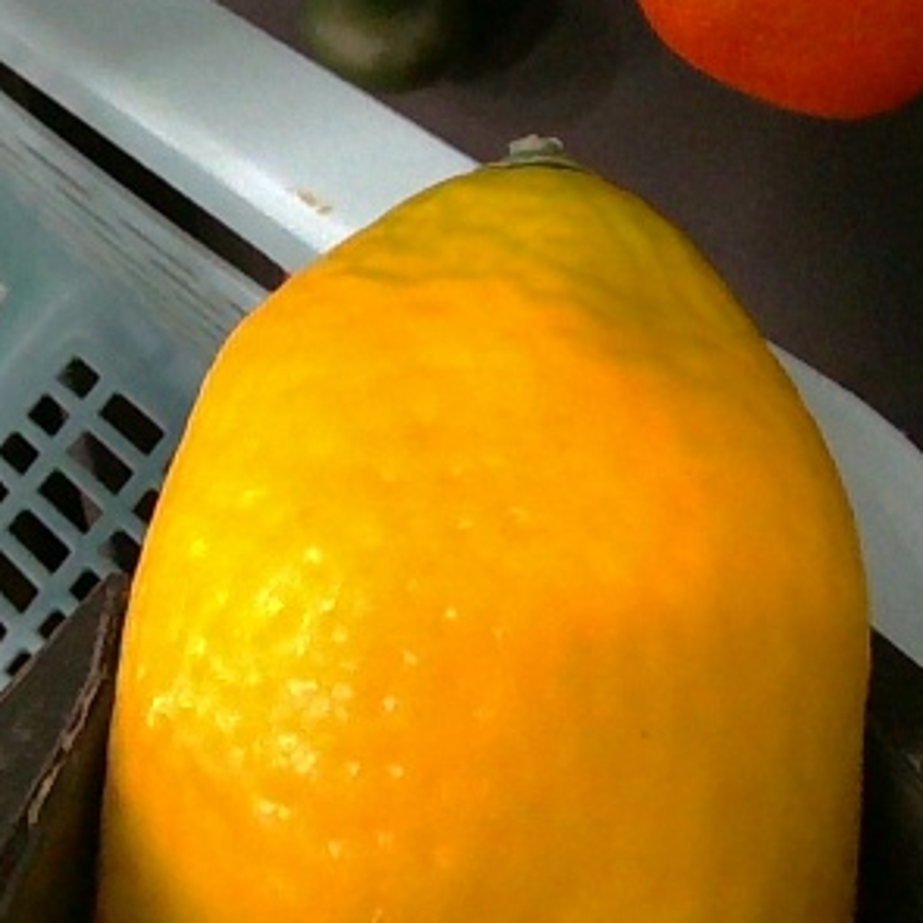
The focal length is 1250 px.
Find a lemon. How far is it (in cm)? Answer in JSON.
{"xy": [483, 790], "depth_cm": 6.4}
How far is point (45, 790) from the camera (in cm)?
7.0
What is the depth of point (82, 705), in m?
0.08
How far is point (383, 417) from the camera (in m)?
0.07
